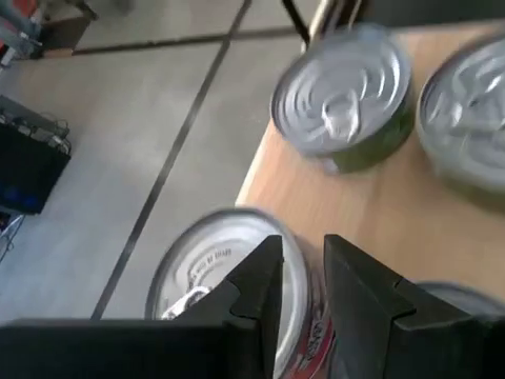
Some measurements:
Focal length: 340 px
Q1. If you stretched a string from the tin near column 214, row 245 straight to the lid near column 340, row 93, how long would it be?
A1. About 0.112 m.

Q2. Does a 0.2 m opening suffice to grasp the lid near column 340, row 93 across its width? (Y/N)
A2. Y.

